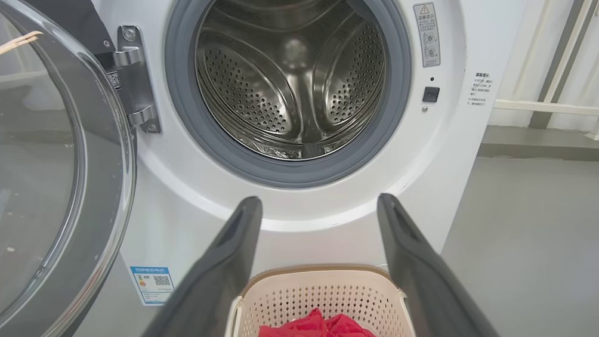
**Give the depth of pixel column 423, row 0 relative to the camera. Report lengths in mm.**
337 millimetres

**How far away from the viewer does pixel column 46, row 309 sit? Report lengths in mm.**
282 millimetres

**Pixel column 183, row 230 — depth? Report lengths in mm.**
501 millimetres

